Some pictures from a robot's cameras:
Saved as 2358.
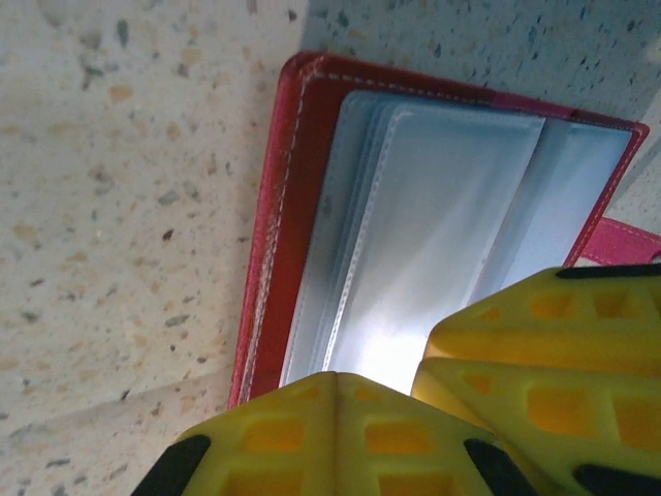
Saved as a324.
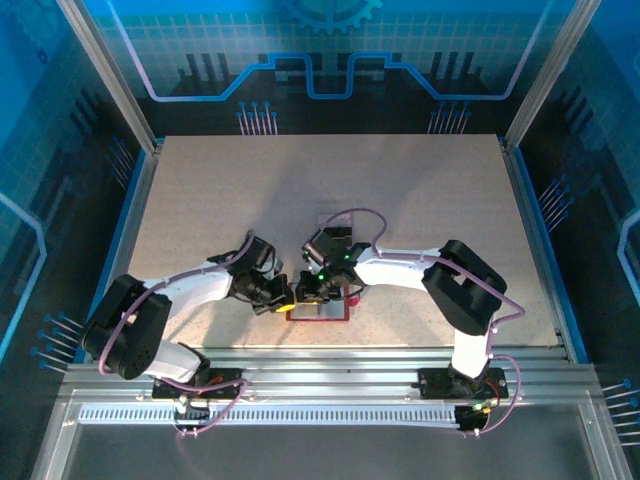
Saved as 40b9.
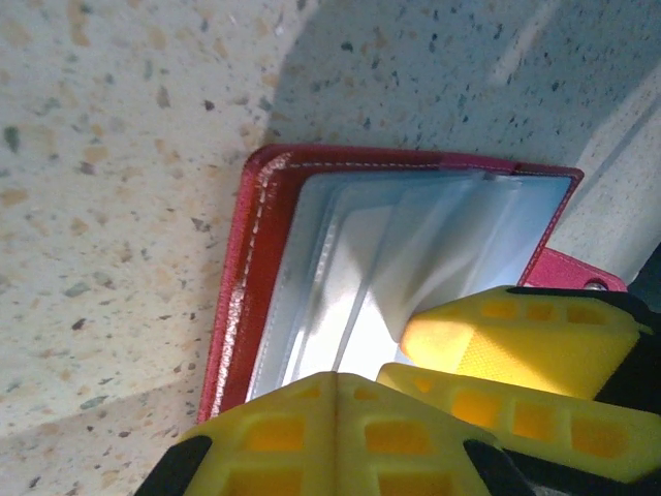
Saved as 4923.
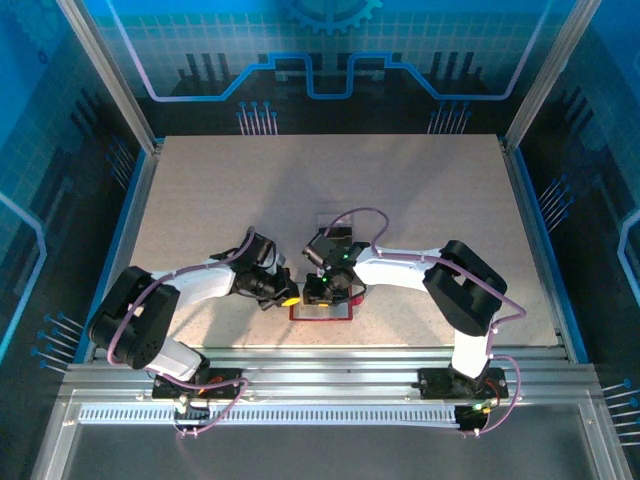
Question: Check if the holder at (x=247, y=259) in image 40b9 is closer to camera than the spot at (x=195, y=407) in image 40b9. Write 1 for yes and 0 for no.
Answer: 1

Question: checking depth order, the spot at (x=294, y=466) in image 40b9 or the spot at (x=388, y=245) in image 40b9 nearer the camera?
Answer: the spot at (x=294, y=466) in image 40b9

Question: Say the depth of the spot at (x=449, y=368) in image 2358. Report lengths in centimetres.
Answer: approximately 8 centimetres

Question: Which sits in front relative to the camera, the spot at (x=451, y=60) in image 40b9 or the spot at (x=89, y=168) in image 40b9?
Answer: the spot at (x=89, y=168) in image 40b9

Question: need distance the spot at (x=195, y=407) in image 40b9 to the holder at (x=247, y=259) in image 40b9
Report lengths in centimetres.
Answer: approximately 5 centimetres

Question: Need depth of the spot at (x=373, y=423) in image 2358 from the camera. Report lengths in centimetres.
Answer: approximately 7 centimetres

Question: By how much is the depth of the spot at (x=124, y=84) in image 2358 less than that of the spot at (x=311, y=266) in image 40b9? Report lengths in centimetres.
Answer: 3 centimetres

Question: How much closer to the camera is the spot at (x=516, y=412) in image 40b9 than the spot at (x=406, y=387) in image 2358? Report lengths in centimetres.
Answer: 4 centimetres

